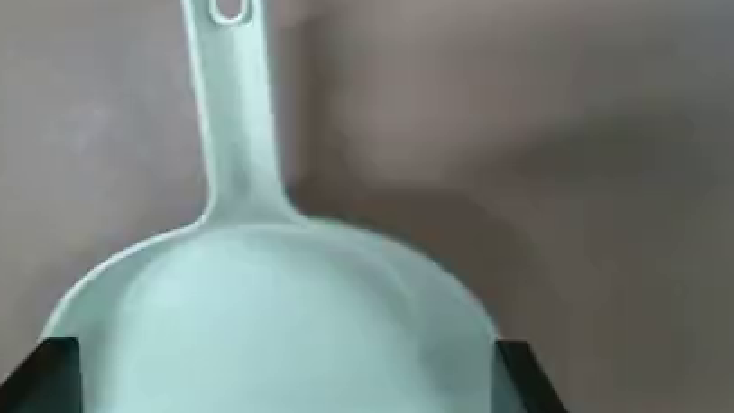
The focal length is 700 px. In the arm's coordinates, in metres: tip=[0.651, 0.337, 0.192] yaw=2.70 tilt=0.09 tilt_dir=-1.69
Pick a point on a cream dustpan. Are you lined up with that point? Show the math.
Cream dustpan: at (285, 365)
Where the gripper would land: (318, 250)
Offset right in the image ≈ -0.013 m
Offset up in the image ≈ -0.044 m
Image right, in the arm's axes = (cos(yaw), sin(yaw)) = (cos(2.70), sin(2.70)) = (-0.904, 0.427)
Image up, in the arm's axes = (-sin(yaw), cos(yaw)) = (-0.427, -0.904)
Move = offset right * image right + offset up * image up = -0.013 * (-0.904, 0.427) + (-0.044) * (-0.427, -0.904) = (0.031, 0.034) m
New position = tip + move = (0.651, 0.337) + (0.031, 0.034) = (0.682, 0.371) m
Distance to move = sqrt(0.031^2 + 0.034^2) = 0.046 m
Lined up (within 0.02 m)? 0.046 >= 0.02, so no
